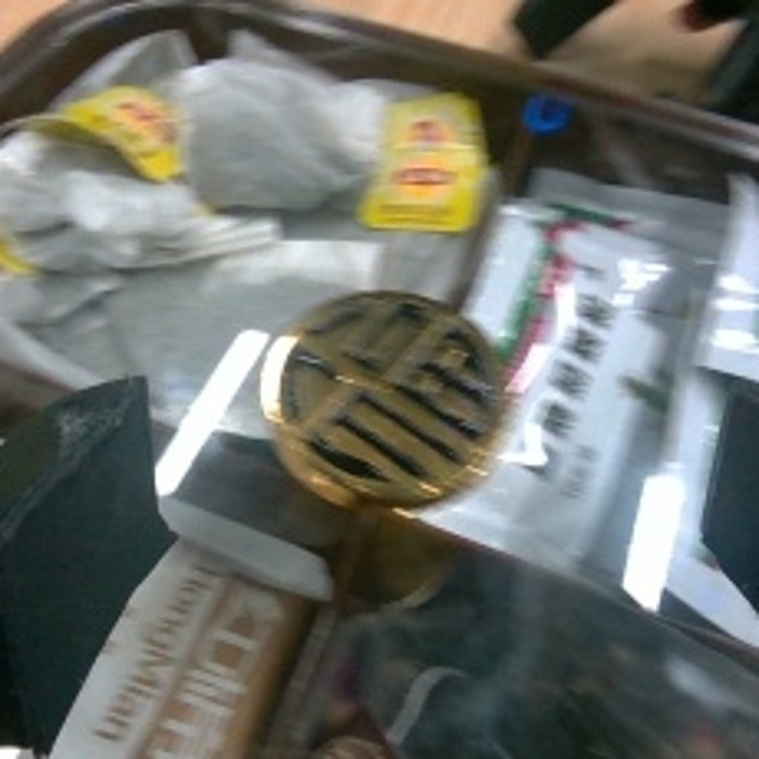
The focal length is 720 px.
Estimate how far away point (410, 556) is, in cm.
13.0
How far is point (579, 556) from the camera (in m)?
0.129
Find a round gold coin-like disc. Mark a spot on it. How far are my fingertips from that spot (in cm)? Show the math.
Where the fingertips would meet: at (427, 444), depth ≈ 11.4 cm
Round gold coin-like disc: at (384, 394), depth ≈ 9.5 cm
Forward = object depth − fingertip depth = 9.5 − 11.4 = -1.9 cm
Right of the fingertips ≈ -0.7 cm
Down from the fingertips ≈ -0.8 cm
Distance = √(forward² + right² + down²) = √((-1.9)² + (-0.7)² + (-0.8)²) = 2.2 cm
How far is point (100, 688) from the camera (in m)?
0.124
